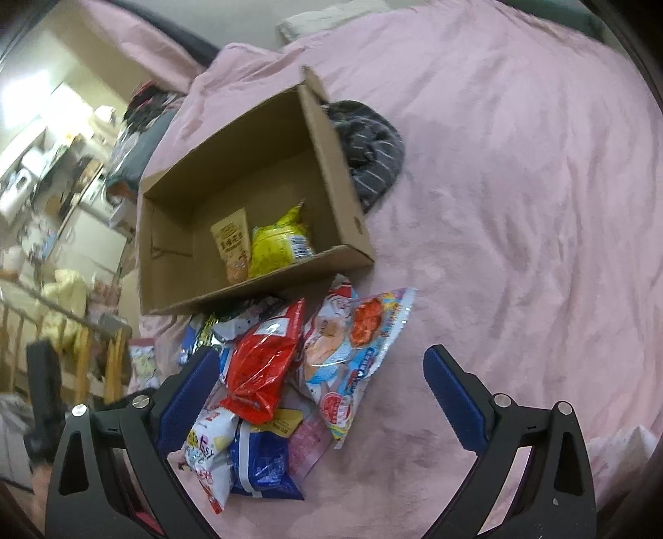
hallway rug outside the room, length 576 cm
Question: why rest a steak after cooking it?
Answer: So it keeps its juices

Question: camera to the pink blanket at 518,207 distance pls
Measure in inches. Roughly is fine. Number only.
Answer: 7

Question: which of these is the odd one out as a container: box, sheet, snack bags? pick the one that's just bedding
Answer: Sheet

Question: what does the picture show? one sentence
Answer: A gripper's open fingers reach toward a pile of packaged snacks next to an open cardboard box on pink bedding.

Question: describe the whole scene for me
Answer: An open cardboard box sits on a pink sheet with two packets inside it, and a pile of colourful snack-style packets lies in front. A dark striped cloth is bunched up behind the box. A cluttered room is visible at the left, and the two gripper fingers with blue pads are open at the bottom.

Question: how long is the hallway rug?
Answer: The hallway rug is 576 cm long.

